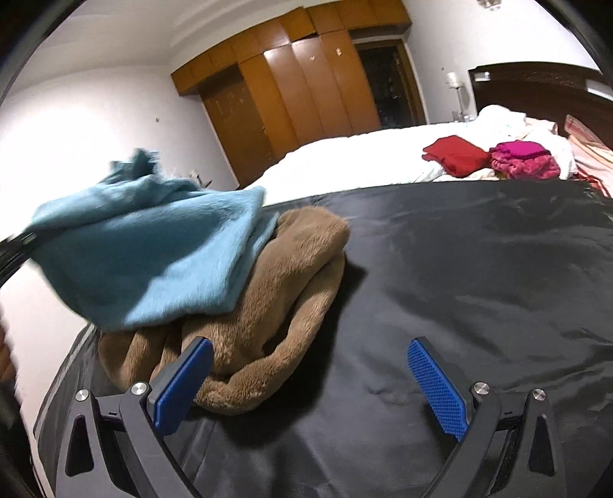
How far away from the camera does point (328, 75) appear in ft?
7.432

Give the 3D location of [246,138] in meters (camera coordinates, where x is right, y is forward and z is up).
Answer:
(-1.053, 3.374, 2.175)

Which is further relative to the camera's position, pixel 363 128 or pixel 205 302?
pixel 363 128

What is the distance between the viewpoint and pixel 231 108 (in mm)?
3062

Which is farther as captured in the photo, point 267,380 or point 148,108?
point 148,108

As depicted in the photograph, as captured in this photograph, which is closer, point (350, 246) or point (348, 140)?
point (350, 246)

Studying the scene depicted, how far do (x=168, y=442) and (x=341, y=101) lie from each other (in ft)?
11.020

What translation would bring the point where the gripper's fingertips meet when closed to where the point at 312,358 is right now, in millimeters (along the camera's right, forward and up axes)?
(0, 35, -28)

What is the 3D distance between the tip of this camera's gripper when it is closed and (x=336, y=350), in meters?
0.043

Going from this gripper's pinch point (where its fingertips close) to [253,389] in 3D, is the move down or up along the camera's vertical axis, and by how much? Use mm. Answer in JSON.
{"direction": "down", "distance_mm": 34}

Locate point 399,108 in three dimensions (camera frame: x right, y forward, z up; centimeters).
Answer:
(158.1, 327.8, 287.4)

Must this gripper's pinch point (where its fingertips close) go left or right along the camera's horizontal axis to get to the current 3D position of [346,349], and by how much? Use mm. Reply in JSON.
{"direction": "right", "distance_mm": 25}

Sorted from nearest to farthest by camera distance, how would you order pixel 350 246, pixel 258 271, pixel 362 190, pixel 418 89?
pixel 258 271 < pixel 350 246 < pixel 362 190 < pixel 418 89

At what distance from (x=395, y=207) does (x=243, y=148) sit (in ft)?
12.915

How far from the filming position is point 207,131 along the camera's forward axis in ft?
10.365

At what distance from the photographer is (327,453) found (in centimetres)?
10.5

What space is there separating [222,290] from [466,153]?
40.85 inches

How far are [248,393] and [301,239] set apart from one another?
11.6 cm

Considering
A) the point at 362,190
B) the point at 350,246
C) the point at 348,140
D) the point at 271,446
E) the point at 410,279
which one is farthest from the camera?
the point at 348,140

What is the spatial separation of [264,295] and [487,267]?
0.196 metres

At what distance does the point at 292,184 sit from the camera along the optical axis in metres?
1.047

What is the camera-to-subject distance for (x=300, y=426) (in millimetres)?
124

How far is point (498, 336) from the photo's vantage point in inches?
4.73

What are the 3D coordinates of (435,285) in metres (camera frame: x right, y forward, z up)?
(0.106, 0.182, -0.014)

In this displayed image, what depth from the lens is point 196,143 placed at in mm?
2877

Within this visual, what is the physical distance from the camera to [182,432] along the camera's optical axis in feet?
0.442

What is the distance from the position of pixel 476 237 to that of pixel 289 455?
10.34 inches
